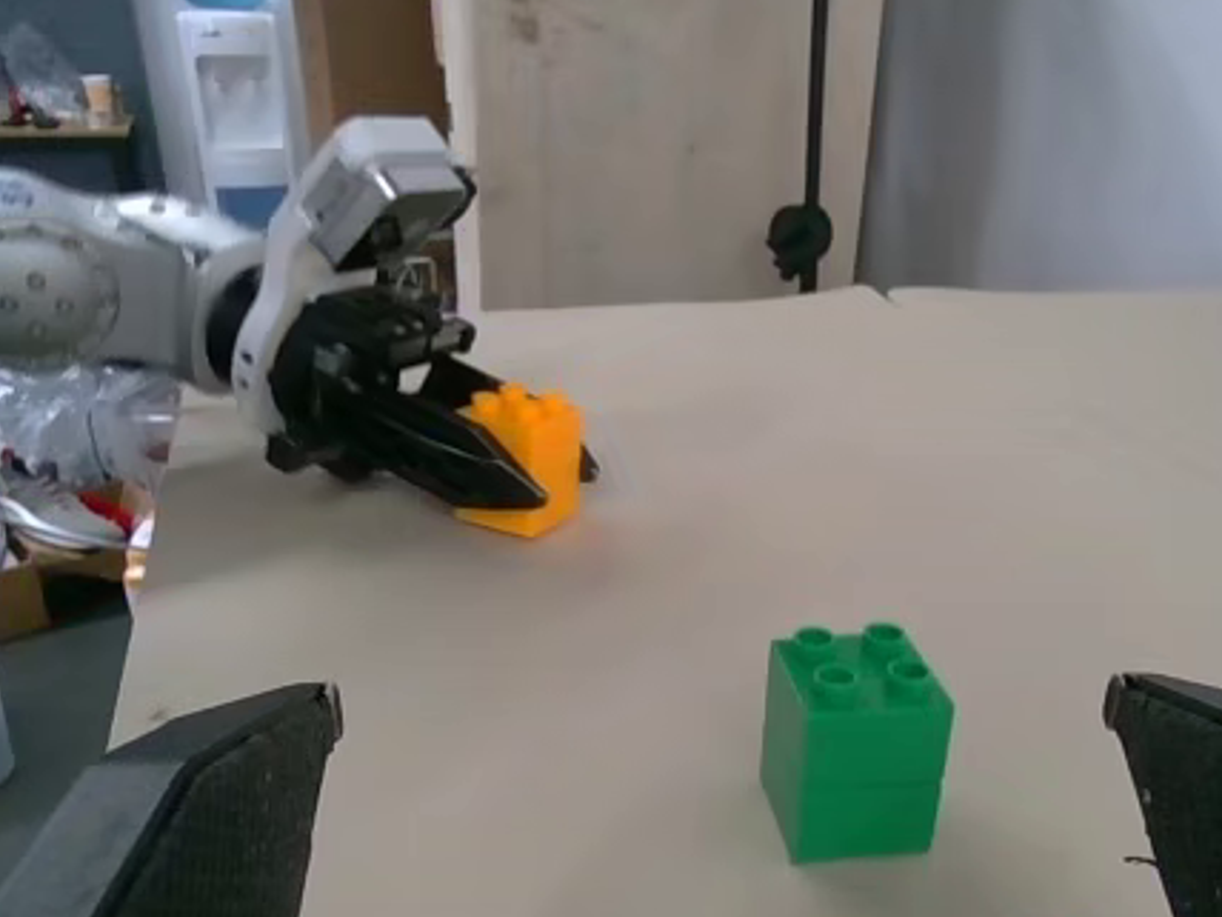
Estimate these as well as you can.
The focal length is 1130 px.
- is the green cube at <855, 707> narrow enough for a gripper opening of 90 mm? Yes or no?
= yes
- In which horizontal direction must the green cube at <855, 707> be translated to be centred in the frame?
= left
